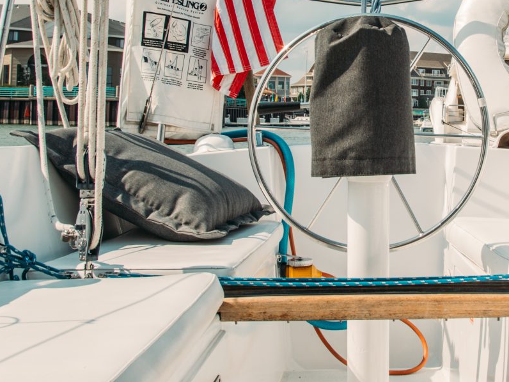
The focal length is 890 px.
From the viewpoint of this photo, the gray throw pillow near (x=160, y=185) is two hundred thirty-nine centimetres away.
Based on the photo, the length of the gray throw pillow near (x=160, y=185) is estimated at seventy centimetres.
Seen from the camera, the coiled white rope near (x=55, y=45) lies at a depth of two hundred centimetres.
